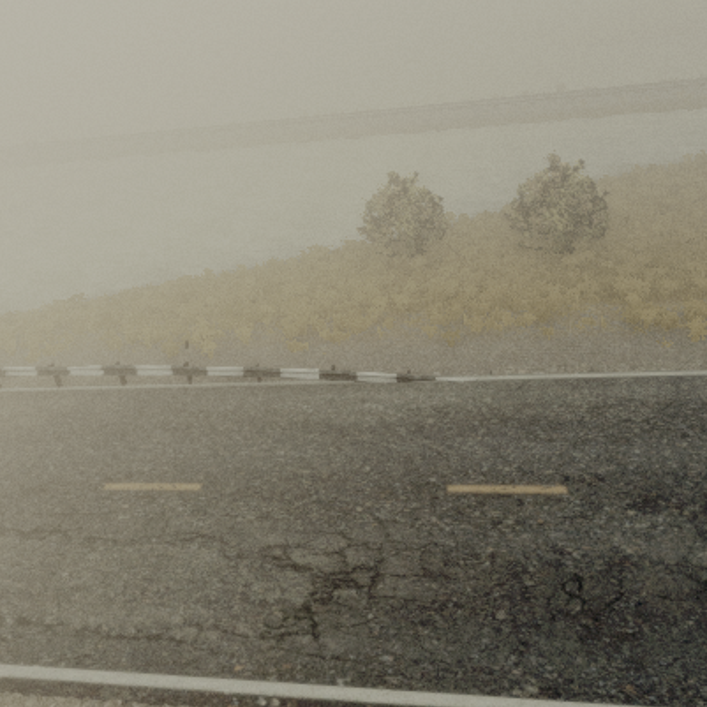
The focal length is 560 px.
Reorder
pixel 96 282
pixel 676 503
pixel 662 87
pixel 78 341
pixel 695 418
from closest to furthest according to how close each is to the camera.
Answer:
pixel 676 503 → pixel 695 418 → pixel 78 341 → pixel 96 282 → pixel 662 87

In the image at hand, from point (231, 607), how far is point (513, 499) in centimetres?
540

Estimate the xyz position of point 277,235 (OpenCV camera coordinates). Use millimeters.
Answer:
(-3506, -5601, 25628)

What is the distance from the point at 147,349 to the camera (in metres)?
17.9

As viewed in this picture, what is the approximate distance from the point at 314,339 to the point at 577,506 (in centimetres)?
883

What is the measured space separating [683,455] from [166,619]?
10030mm

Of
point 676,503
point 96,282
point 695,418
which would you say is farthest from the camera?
point 96,282

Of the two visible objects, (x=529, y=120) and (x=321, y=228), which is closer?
(x=321, y=228)

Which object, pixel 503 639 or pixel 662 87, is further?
pixel 662 87

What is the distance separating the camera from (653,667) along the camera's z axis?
8.74 metres

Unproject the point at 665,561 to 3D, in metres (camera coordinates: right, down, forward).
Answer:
(5.13, 3.31, 9.87)

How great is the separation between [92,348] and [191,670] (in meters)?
11.8

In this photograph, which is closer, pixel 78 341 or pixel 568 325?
pixel 568 325

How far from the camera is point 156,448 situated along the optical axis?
1370cm

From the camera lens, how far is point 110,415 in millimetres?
15040

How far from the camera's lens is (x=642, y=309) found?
628 inches

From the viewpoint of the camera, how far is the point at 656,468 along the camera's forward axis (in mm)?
11367

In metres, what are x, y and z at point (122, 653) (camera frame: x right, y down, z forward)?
(-3.73, 4.73, 9.97)

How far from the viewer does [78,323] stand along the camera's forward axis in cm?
1897
